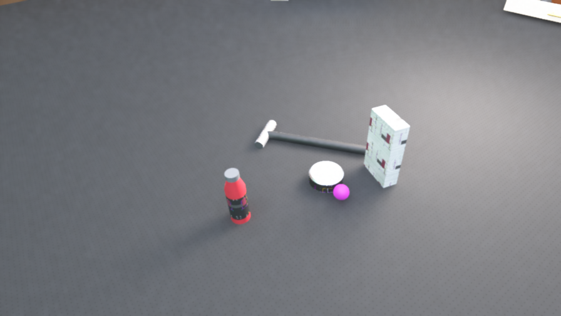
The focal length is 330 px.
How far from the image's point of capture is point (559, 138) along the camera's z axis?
91.8 centimetres

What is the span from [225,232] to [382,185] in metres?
0.394

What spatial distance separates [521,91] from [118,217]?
1280 mm

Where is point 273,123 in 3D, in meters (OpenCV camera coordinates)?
(-0.022, -0.103, 1.011)

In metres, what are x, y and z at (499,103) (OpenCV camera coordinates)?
(0.698, -0.173, 1.064)

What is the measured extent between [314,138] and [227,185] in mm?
343

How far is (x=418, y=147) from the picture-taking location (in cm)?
92.7

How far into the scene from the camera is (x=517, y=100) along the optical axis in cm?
107.4

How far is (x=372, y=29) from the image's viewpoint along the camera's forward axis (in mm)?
1596

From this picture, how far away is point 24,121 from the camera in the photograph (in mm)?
1147

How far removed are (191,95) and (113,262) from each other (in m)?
0.683

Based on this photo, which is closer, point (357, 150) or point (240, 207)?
point (240, 207)

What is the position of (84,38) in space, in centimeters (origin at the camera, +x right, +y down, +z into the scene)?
(-101.7, -62.0, 173.4)

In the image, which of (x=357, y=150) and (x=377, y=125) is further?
(x=357, y=150)

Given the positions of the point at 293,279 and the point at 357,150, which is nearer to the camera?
the point at 293,279

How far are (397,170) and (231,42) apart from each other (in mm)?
1101

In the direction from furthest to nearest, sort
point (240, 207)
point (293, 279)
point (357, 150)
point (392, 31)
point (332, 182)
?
point (392, 31), point (357, 150), point (332, 182), point (240, 207), point (293, 279)

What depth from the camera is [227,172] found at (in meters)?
0.689

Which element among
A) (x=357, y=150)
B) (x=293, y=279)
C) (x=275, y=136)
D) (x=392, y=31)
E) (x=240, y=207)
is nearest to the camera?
(x=293, y=279)

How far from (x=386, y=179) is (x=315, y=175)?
170mm

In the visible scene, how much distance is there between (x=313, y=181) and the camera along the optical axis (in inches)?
31.83

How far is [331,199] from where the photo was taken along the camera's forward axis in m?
0.801

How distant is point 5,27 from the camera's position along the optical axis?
1.954m
